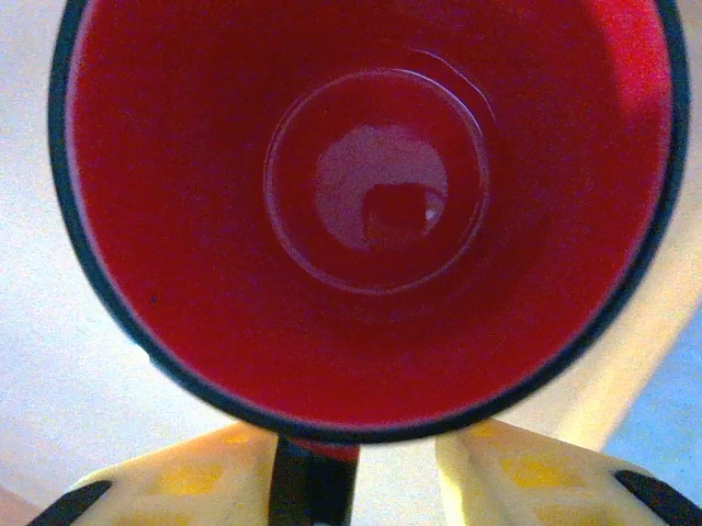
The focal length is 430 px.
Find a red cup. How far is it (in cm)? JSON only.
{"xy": [364, 216], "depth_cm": 13.7}
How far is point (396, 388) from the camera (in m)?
0.07
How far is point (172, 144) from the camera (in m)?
0.09
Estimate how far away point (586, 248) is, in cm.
6.5
